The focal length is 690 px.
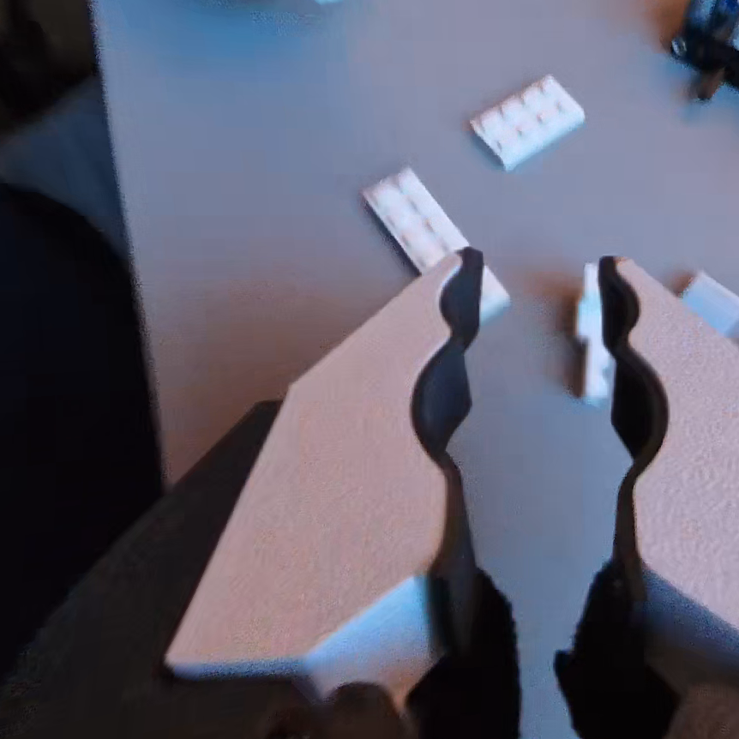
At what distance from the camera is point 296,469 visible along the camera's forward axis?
8.9 centimetres

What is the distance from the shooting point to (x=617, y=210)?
0.192m

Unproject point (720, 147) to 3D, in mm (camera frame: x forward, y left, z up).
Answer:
(194, -110, 71)

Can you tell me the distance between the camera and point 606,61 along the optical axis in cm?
21.0

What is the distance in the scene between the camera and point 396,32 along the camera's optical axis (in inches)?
8.81

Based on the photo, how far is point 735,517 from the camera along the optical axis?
0.070 m

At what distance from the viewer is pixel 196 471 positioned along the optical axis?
3.63 inches

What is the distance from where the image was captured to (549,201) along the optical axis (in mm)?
196

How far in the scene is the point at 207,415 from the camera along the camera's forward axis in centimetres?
18.9

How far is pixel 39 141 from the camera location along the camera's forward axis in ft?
1.365
